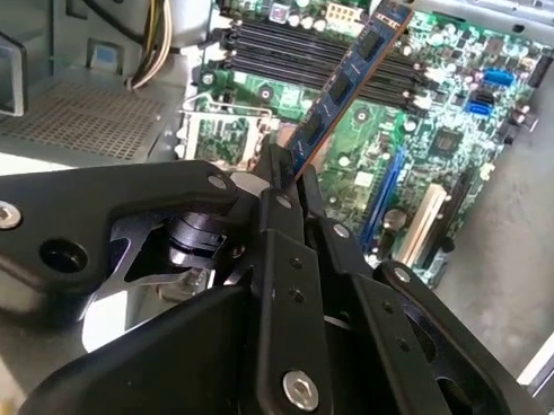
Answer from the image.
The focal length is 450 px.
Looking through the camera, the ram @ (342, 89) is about 145 millimeters away.
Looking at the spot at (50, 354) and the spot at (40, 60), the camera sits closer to the spot at (50, 354).
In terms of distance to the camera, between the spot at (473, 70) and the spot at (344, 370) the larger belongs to the spot at (473, 70).
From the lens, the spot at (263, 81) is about 323 millimeters away.
